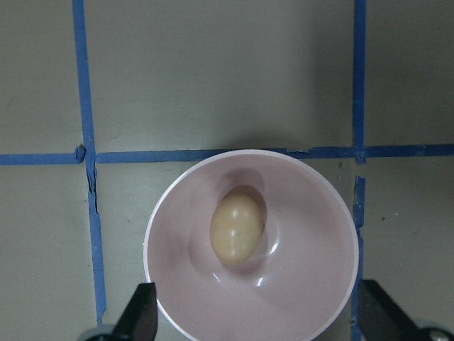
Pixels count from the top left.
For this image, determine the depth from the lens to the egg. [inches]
10.1 inches
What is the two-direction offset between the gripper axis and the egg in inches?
left 0.3 inches, up 0.3 inches
